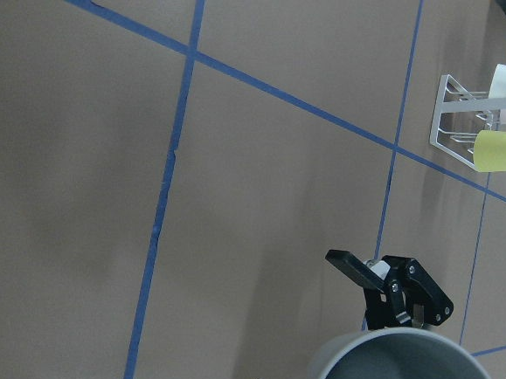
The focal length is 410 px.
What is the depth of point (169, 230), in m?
0.42
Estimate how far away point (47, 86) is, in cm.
33.6
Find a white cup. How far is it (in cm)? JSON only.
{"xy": [407, 373], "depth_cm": 27.8}
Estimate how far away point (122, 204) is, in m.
0.39
